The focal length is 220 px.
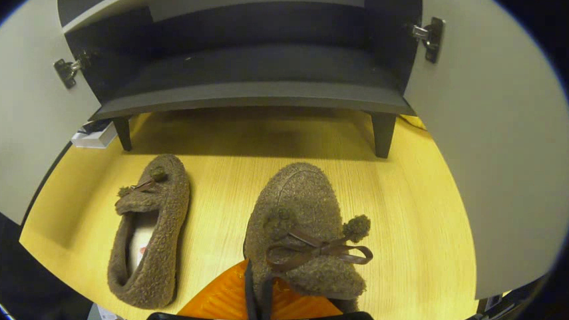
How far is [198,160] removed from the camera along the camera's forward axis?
315mm

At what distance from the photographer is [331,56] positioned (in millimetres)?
328

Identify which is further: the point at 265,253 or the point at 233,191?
the point at 233,191

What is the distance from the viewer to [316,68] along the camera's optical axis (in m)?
0.29

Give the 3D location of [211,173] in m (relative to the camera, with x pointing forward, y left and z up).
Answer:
(0.297, 0.107, -0.022)

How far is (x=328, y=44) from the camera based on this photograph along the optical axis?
388 millimetres

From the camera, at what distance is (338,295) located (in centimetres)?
9.2

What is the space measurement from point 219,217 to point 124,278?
5.79 inches

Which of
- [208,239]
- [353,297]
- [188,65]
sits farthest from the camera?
[188,65]

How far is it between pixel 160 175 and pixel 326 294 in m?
0.22

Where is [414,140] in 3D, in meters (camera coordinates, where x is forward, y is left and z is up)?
(0.357, -0.256, 0.047)

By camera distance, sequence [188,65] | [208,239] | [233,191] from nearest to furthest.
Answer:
[208,239]
[233,191]
[188,65]

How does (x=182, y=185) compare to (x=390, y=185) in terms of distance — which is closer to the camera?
(x=182, y=185)

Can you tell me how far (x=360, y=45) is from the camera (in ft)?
1.28

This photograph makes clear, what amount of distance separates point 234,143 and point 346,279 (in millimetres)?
291

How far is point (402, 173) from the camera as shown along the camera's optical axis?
0.990ft

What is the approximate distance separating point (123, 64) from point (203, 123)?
22.2 centimetres

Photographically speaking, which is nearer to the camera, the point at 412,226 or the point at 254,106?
the point at 412,226

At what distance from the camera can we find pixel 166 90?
0.26 meters

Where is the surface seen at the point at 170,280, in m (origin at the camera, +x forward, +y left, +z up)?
(0.163, 0.116, -0.144)

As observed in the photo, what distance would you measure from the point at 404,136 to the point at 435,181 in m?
0.12

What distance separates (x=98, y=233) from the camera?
20.9cm

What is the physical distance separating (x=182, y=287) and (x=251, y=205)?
14.8cm
